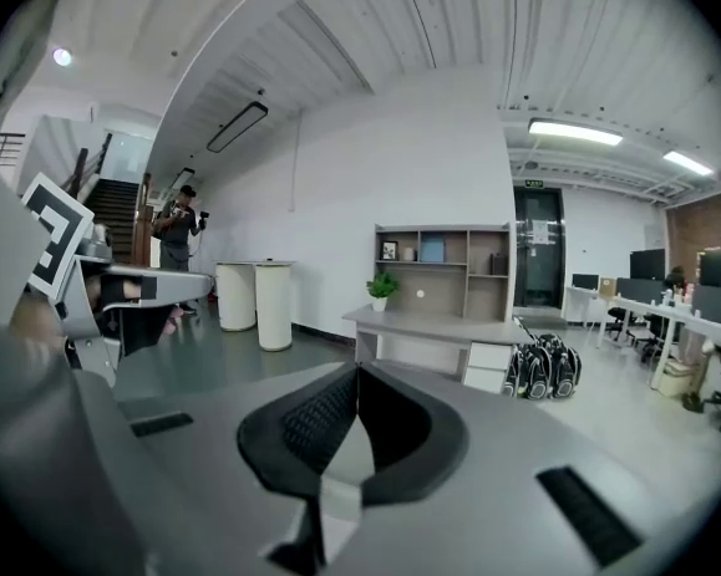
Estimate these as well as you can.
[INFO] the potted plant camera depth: 121 cm
